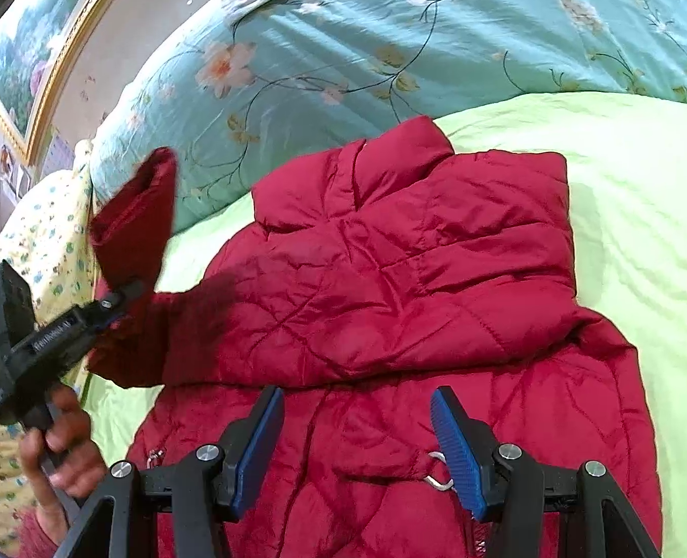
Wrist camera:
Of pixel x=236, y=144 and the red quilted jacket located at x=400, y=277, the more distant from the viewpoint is pixel x=236, y=144.
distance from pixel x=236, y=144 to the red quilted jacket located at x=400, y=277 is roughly 39 cm
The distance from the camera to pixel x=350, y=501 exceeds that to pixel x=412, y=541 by 4 cm.
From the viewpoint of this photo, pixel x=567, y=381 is 12 cm away.
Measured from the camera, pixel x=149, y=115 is 44 cm away.
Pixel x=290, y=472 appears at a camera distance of 18 cm.
